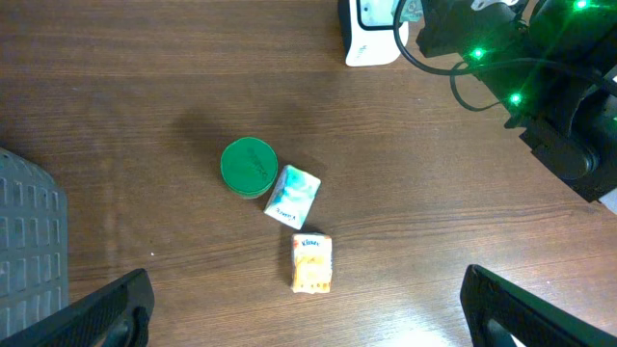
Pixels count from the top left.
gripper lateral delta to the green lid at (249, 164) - 69 mm to the left
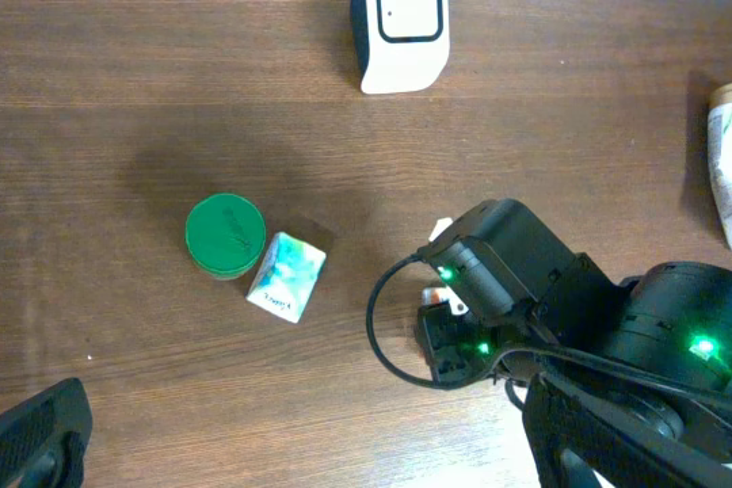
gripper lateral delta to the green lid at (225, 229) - 69 mm to the left
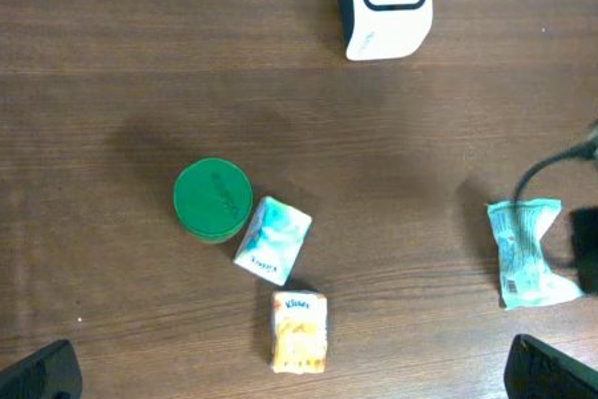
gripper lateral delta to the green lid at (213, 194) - 69 mm to the left
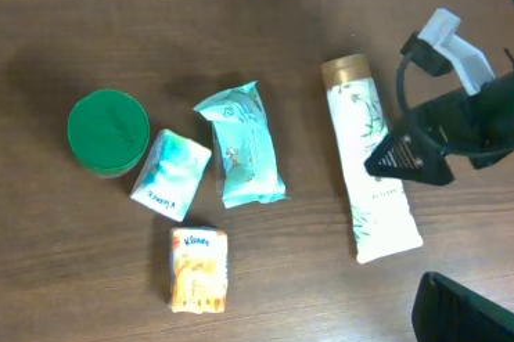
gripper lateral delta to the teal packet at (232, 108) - 33 mm to the right
